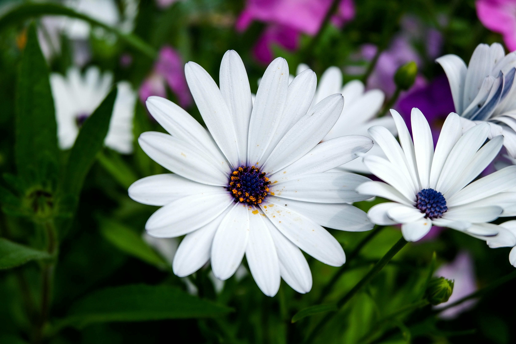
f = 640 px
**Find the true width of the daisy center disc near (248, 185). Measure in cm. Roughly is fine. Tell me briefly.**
roughly 1 cm

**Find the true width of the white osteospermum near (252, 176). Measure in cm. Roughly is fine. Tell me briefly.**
roughly 6 cm

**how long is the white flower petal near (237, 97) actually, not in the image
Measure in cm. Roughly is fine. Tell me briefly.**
It comes to about 3 cm.

